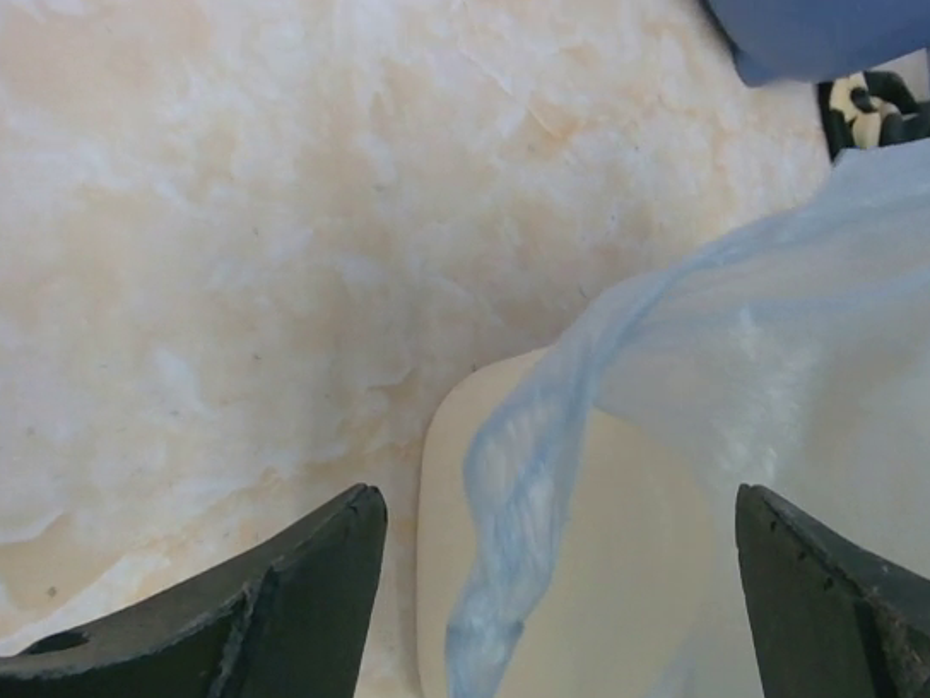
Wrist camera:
how much further forward from the fingertips to the bag at (505, 577)
Measure in centimeters.
Answer: 1.8
How much lateral travel brings the tool tip in line with the bag at (505, 577)? Measure in centimeters. Positive means right.
Answer: -1.5
